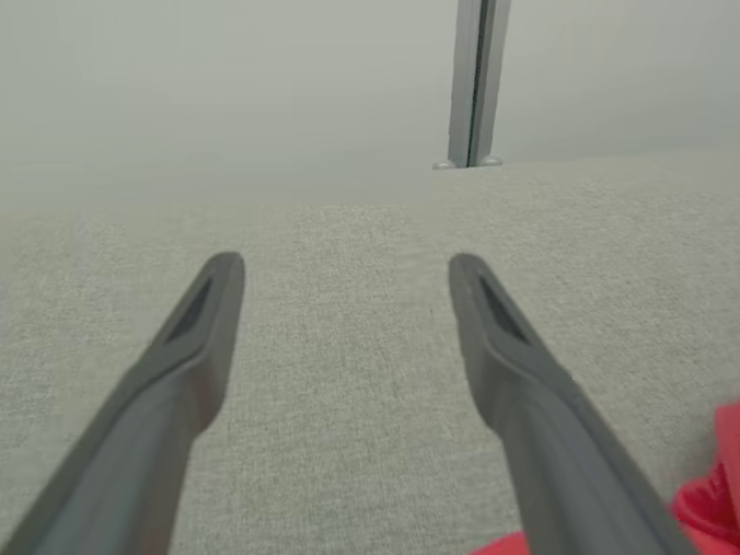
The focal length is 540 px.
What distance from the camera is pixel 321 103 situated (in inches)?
26.00

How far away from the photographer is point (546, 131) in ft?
2.405

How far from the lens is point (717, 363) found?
9.55 inches

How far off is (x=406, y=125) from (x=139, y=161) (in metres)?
0.349

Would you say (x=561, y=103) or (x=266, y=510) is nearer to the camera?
(x=266, y=510)

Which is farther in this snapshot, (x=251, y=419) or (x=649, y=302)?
(x=649, y=302)

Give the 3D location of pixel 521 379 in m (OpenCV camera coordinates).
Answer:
(0.021, 0.014, 0.077)

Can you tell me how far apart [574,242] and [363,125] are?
1.386 feet

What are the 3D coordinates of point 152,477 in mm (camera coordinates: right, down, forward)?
(-27, 25, 68)

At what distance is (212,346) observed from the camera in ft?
0.281

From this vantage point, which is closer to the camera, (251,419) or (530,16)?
(251,419)

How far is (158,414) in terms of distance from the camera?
0.073 metres

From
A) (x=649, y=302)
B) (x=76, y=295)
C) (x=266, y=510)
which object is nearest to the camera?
(x=266, y=510)

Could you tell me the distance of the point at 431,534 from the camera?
188mm

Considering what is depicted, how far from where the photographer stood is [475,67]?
671mm

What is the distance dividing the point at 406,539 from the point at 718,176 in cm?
37.5

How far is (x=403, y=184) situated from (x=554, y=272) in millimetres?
152

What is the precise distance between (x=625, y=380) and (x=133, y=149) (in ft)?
2.056

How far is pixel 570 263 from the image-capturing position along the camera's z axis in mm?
304

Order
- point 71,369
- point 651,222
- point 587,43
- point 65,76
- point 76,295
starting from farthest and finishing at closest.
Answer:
1. point 587,43
2. point 65,76
3. point 651,222
4. point 76,295
5. point 71,369

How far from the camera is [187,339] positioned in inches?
3.31

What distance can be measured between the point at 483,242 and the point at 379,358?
0.383 ft

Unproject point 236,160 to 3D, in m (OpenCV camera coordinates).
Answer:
(-0.173, -0.153, 0.689)
